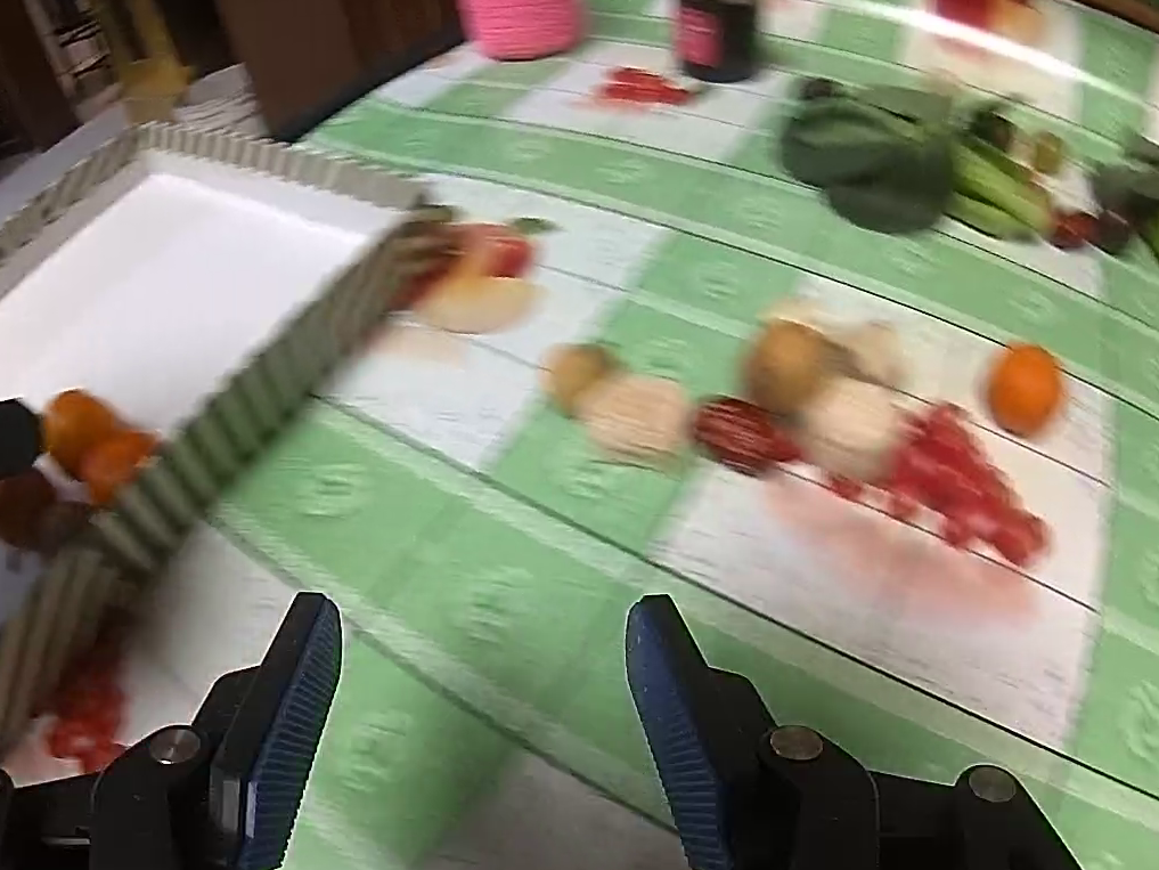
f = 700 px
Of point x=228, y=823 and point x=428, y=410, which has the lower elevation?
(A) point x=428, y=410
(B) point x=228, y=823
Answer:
A
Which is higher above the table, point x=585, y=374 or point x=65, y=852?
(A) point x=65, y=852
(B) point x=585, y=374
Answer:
A
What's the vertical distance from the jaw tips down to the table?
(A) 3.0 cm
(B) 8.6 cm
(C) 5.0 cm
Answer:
C
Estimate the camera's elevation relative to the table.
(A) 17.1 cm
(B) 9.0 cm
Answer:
A
